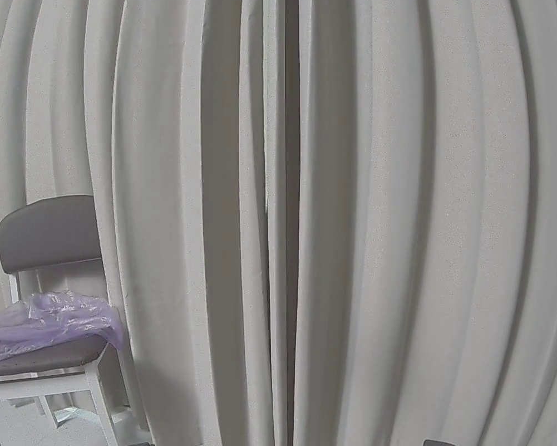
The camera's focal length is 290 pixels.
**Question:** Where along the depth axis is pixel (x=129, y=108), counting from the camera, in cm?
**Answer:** Measured from the camera, pixel (x=129, y=108) is 63.3 cm away.

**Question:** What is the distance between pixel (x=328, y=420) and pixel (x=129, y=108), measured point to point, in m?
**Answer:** The straight-line distance between pixel (x=328, y=420) and pixel (x=129, y=108) is 0.924 m.

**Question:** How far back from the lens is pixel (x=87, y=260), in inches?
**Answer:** Looking through the camera, pixel (x=87, y=260) is about 32.7 in away.

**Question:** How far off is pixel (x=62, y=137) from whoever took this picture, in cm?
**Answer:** From the viewpoint of this photo, pixel (x=62, y=137) is 81.7 cm away.

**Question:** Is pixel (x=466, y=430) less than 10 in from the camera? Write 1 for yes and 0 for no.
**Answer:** 0

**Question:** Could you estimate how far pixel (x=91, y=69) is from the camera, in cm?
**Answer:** Pixel (x=91, y=69) appears at a camera distance of 72.5 cm.

